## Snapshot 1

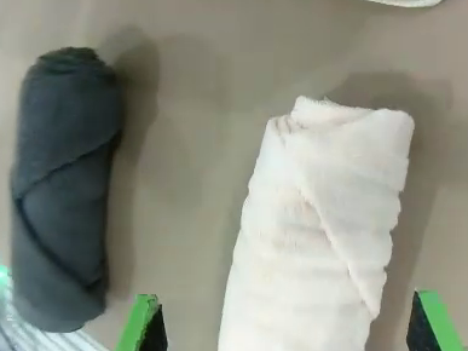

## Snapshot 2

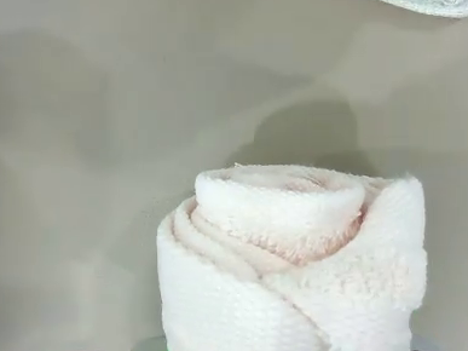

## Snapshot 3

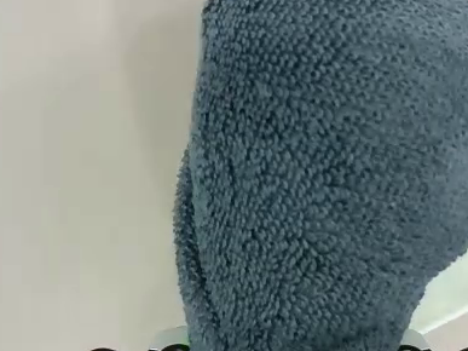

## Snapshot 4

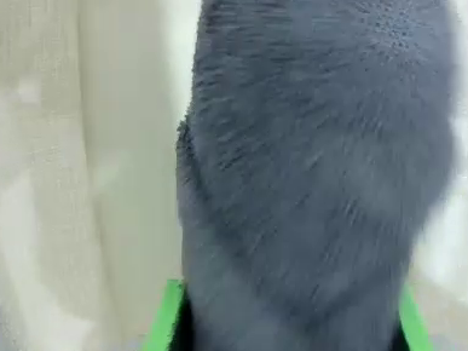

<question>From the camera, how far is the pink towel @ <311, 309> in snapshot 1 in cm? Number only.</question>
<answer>18.7</answer>
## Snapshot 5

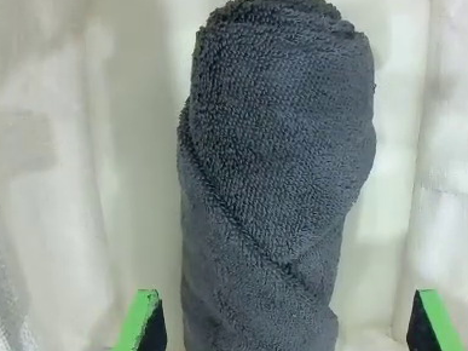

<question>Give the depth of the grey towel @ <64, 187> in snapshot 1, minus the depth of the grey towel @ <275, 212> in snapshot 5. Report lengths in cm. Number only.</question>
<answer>11.9</answer>
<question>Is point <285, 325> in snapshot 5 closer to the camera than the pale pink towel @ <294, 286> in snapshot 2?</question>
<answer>No</answer>
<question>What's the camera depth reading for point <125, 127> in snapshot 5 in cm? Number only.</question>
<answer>21.6</answer>
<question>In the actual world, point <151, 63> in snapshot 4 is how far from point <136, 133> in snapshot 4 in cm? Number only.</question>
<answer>3.4</answer>
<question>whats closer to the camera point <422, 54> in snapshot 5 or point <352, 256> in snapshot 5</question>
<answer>point <422, 54> in snapshot 5</answer>
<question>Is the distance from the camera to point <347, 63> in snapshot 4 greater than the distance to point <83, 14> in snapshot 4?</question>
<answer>No</answer>
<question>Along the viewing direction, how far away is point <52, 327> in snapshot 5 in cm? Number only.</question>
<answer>14.9</answer>
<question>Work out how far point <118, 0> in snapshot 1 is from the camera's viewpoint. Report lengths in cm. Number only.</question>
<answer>31.4</answer>
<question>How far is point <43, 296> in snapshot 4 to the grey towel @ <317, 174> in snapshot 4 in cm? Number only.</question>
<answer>12.1</answer>
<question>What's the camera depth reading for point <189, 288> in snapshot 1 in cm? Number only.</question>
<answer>30.3</answer>
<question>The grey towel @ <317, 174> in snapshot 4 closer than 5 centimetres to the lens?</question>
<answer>No</answer>
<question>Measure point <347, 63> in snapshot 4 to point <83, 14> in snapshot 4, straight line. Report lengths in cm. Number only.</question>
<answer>14.5</answer>
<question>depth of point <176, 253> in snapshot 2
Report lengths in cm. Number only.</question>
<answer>9.4</answer>
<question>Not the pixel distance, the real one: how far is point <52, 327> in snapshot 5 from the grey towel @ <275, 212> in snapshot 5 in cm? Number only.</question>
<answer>9.5</answer>
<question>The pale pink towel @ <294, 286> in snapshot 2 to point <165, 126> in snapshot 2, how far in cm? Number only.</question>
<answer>8.7</answer>
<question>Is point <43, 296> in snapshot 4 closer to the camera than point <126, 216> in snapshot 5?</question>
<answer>Yes</answer>
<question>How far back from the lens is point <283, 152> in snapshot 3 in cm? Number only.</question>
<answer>7.7</answer>
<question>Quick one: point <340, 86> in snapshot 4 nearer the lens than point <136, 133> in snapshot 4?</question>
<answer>Yes</answer>
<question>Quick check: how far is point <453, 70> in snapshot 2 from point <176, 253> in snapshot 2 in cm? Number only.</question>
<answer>10.6</answer>
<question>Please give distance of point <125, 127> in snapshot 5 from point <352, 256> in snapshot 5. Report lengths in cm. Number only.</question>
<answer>15.2</answer>
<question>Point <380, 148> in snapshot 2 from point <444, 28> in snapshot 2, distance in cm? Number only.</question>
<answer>4.7</answer>
